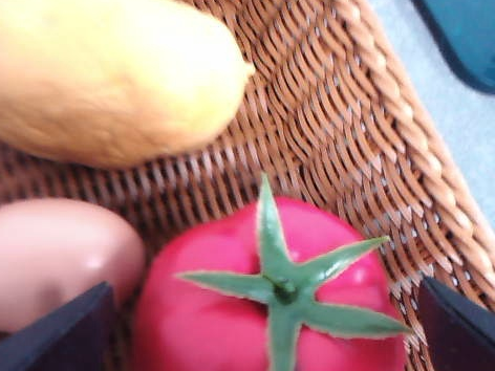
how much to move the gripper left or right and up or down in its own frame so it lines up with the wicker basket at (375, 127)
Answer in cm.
right: 3.8 centimeters, up: 2.8 centimeters

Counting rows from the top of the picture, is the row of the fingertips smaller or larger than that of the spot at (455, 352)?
smaller

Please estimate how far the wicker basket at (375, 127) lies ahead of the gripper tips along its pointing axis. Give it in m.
0.062 meters

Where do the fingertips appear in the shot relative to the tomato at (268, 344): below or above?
above

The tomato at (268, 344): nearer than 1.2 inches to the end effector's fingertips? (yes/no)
yes

